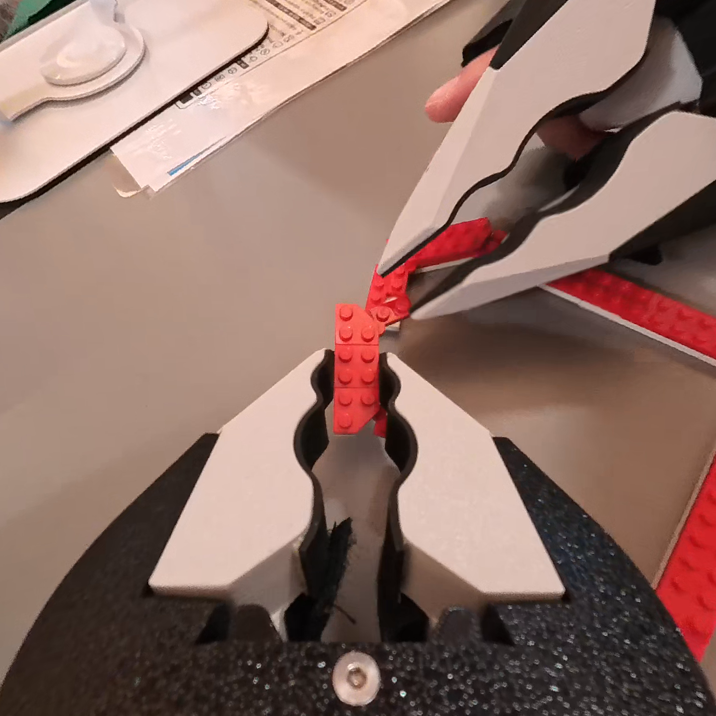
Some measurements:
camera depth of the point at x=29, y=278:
223 mm
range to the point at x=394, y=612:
130 mm
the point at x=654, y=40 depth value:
133 mm
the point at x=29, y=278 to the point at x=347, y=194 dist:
178 mm
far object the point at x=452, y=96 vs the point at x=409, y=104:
The point at x=409, y=104
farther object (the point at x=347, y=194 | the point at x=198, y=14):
The point at x=198, y=14
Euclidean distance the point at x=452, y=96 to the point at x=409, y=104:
113 mm
